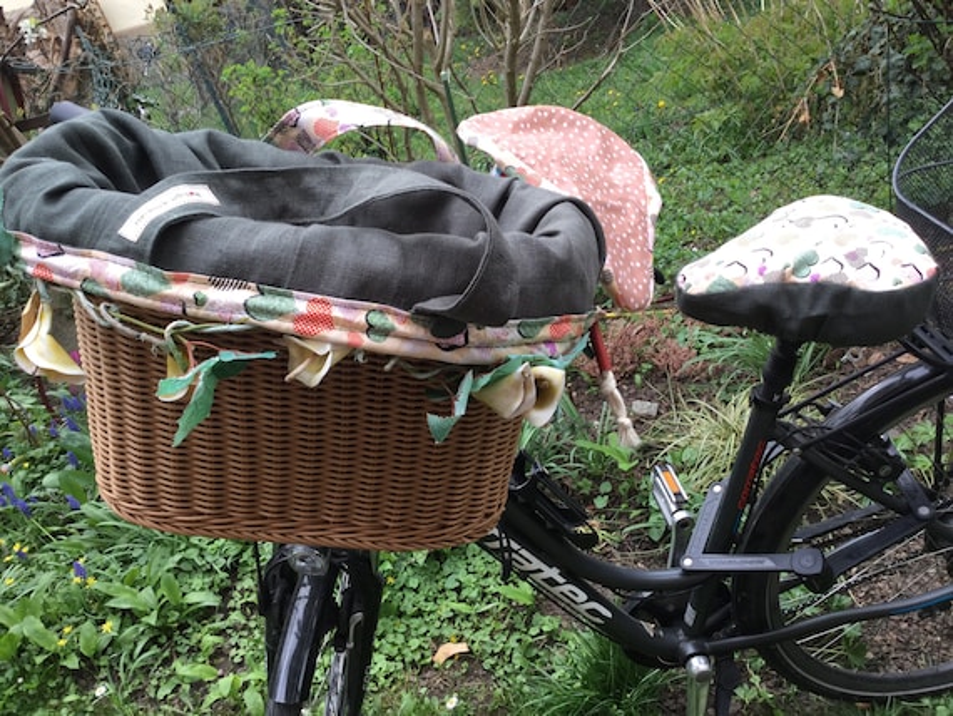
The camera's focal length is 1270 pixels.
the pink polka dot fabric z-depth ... 1.42 m
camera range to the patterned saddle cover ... 1.24 m
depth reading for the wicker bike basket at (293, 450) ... 1.07 m
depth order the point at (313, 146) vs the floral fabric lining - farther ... the point at (313, 146)
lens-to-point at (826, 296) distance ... 1.23 m
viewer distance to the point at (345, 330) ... 0.97 m
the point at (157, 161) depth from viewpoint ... 1.18 m
